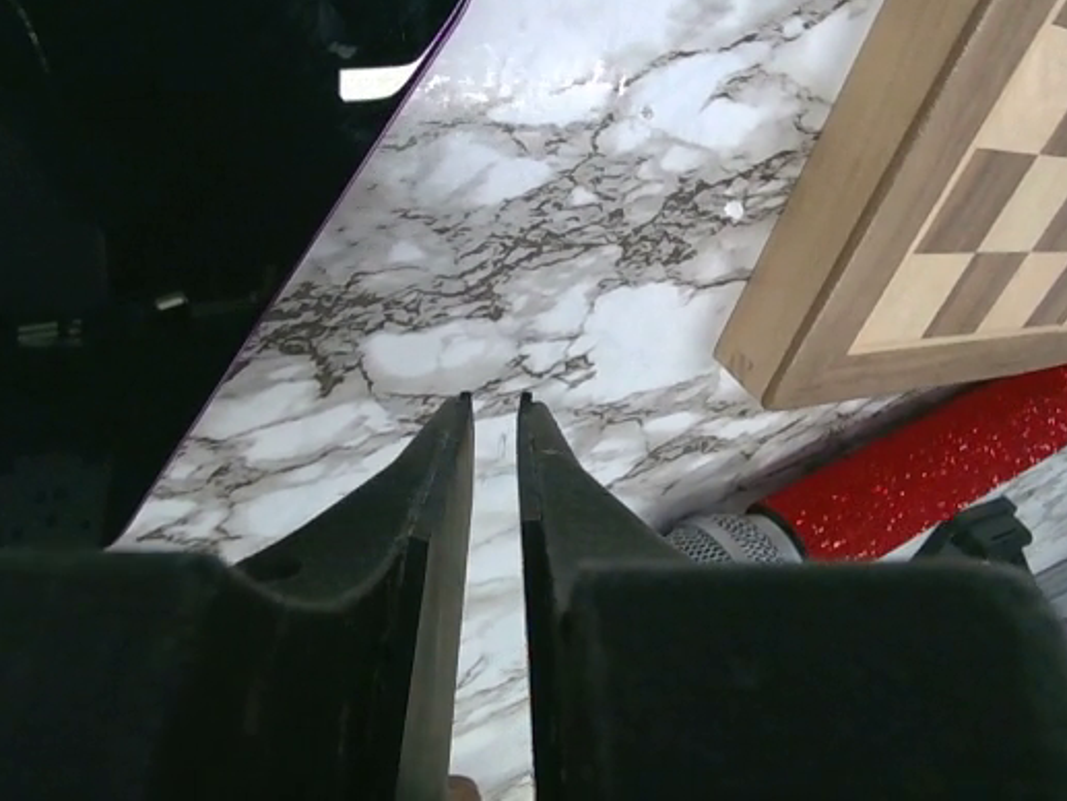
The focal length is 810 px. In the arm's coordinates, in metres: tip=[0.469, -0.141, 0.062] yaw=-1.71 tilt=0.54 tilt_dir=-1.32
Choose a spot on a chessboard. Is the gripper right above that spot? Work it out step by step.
Chessboard: at (1012, 217)
Going straight down, the gripper lands at: (413, 305)
Offset right in the image ≈ 0.170 m
Offset up in the image ≈ -0.014 m (measured parallel to the ground, though from here the point appears above the landing spot)
Image right, in the arm's axes = (cos(yaw), sin(yaw)) = (cos(-1.71), sin(-1.71)) = (-0.139, -0.990)
Image up, in the arm's axes = (-sin(yaw), cos(yaw)) = (0.990, -0.139)
Move = offset right × image right + offset up × image up = 0.170 × (-0.139, -0.990) + (-0.014) × (0.990, -0.139) = (-0.037, -0.166) m
Target = tip + move = (0.469, -0.141) + (-0.037, -0.166) = (0.432, -0.307) m
Length of the move = √((-0.037)² + (-0.166)²) = 0.170 m
Lined up (within 0.02 m)? 0.170 ≥ 0.02, so no
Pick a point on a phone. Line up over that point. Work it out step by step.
Phone: at (159, 25)
Going straight down, the gripper lands at: (413, 305)
Offset right in the image ≈ -0.035 m
Offset up in the image ≈ 0.070 m
Image right, in the arm's axes = (cos(yaw), sin(yaw)) = (cos(-1.71), sin(-1.71)) = (-0.139, -0.990)
Image up, in the arm's axes = (-sin(yaw), cos(yaw)) = (0.990, -0.139)
Move = offset right × image right + offset up × image up = -0.035 × (-0.139, -0.990) + 0.070 × (0.990, -0.139) = (0.074, 0.025) m
Target = tip + move = (0.469, -0.141) + (0.074, 0.025) = (0.543, -0.116) m
Length of the move = √(0.074² + 0.025²) = 0.078 m
Already lined up (within 0.02 m)? 0.078 ≥ 0.02, so no
